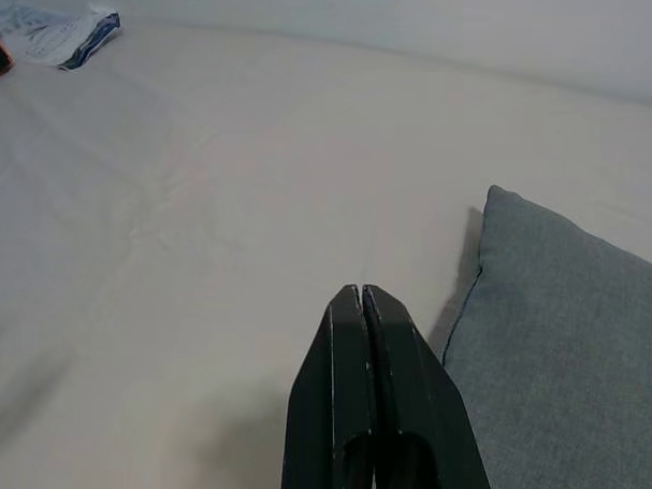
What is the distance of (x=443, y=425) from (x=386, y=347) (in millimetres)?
16

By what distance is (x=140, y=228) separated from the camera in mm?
469

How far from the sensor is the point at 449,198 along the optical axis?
52.5cm

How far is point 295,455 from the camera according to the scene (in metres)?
0.065

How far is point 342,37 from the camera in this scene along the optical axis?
0.812 meters

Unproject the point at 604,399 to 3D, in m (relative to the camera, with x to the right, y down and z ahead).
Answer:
(0.174, 0.097, 0.275)

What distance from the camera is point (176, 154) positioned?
561 millimetres

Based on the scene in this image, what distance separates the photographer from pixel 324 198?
1.675 ft

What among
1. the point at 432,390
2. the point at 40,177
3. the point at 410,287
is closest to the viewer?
the point at 432,390

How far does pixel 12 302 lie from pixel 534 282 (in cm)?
45.7

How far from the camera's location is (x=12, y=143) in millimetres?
601

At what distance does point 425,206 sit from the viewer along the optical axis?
1.678 feet

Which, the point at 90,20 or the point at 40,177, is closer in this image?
the point at 40,177

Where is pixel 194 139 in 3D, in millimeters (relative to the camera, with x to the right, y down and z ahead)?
(-176, -141, 585)

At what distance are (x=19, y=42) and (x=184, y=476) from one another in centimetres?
86.3

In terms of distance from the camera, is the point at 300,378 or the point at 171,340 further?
the point at 171,340

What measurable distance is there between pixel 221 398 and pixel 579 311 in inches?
10.90

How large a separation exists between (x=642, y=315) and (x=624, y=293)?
0.019 m

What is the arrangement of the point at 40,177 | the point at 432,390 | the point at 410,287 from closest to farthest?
the point at 432,390
the point at 410,287
the point at 40,177

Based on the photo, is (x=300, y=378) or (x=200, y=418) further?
(x=200, y=418)

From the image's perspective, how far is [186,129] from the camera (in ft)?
1.975

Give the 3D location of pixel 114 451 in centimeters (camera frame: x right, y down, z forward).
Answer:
(-15.5, 15.2, 32.0)

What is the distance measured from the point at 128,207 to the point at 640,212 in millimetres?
616
